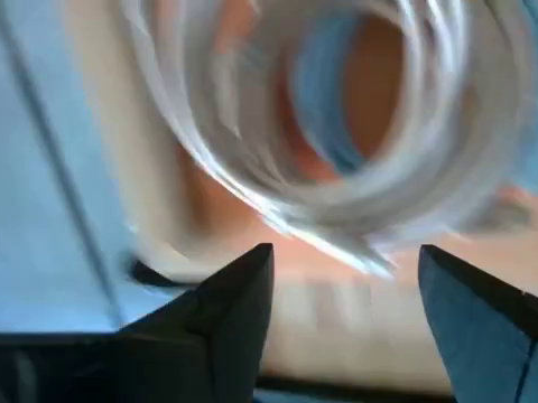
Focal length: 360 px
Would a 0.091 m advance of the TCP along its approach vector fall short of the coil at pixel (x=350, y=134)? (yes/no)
Yes
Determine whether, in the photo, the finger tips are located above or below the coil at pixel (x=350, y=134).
The finger tips appear below the coil at pixel (x=350, y=134) in the photo.
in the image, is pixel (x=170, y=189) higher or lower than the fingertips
In the image, pixel (x=170, y=189) appears higher than the fingertips.
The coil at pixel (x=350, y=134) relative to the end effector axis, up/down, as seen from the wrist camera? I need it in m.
The gripper's vertical error to the coil at pixel (x=350, y=134), expressed in its own frame, is 0.020 m up.
